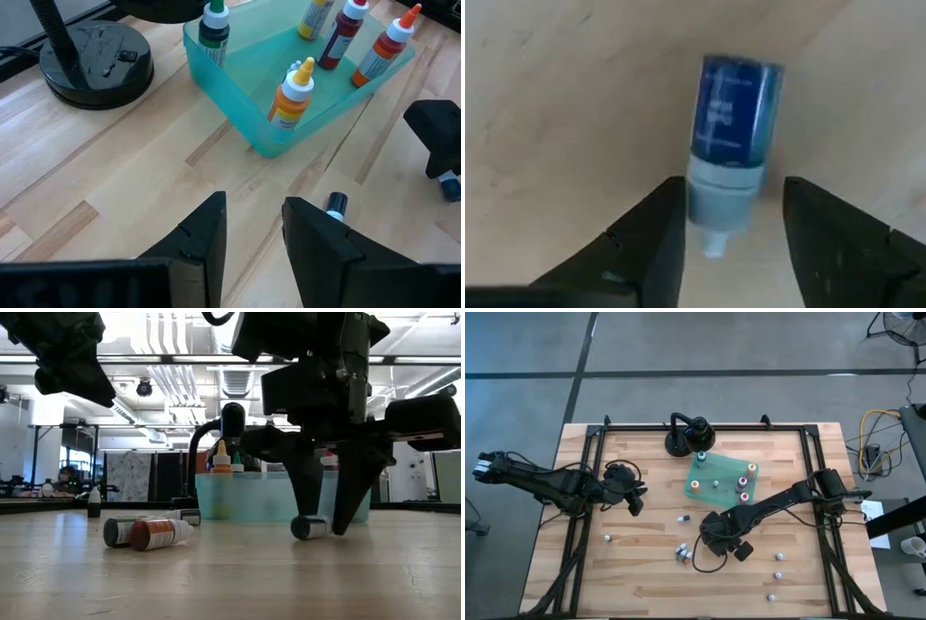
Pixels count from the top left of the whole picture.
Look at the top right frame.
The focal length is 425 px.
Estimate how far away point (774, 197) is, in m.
0.113
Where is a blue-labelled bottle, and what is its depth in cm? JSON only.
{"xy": [735, 124], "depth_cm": 9.2}
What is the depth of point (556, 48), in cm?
10.3
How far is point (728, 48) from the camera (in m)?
0.105
